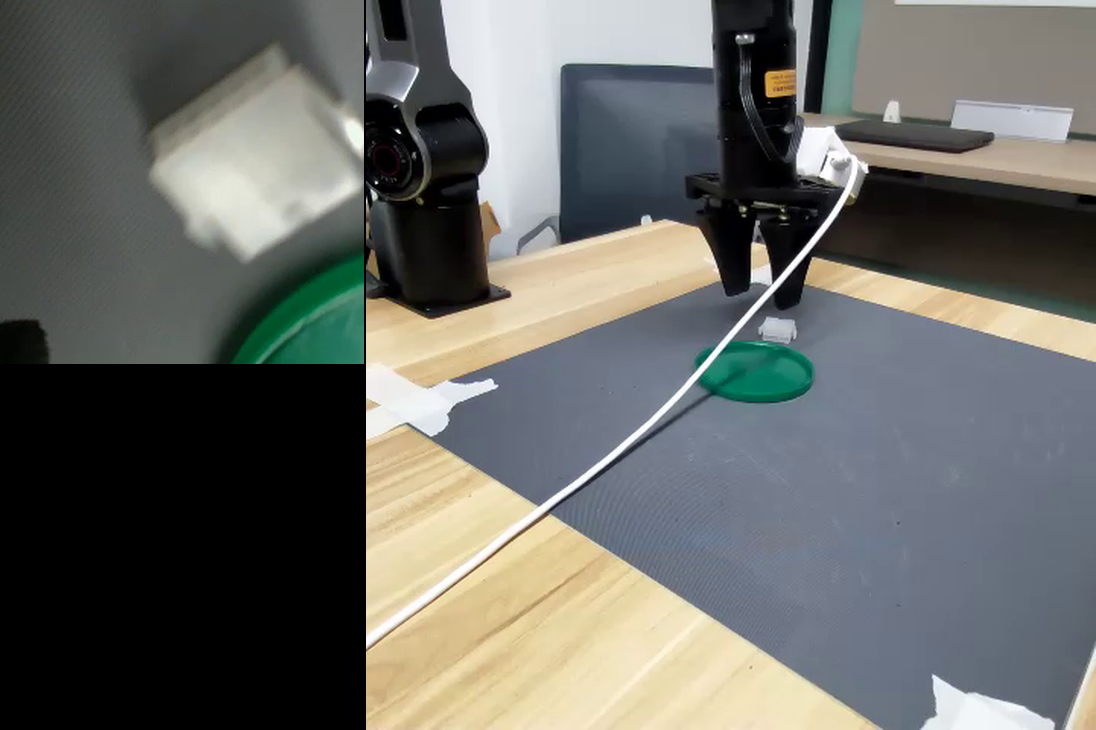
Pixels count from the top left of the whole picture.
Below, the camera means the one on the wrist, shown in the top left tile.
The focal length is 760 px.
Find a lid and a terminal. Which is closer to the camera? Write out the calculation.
Lid: pixel (350, 330), depth ≈ 14.6 cm
Terminal: pixel (256, 155), depth ≈ 11.8 cm
Compare the depths: 11.8 < 14.6
Closer: terminal
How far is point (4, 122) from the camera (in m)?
0.122
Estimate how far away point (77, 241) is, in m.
0.134
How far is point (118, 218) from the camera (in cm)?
13.3
